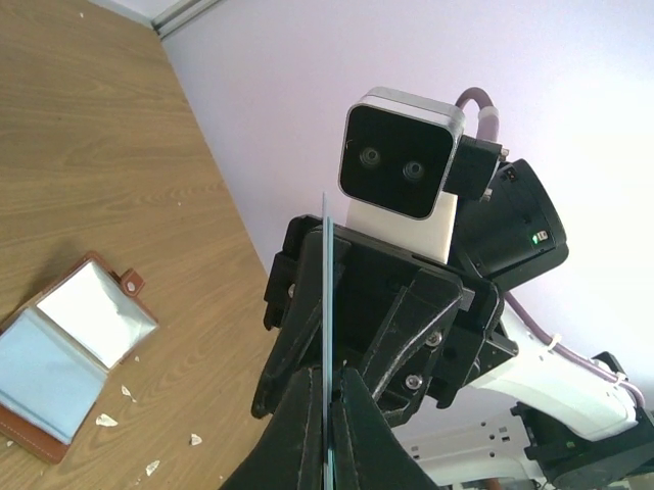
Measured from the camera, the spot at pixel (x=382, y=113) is 14.9 centimeters away.
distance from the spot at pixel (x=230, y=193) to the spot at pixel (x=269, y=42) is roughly 28.2 centimeters
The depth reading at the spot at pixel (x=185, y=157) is 64.6 centimeters.
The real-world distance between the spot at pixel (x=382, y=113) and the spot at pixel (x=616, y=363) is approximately 41.6 centimeters.
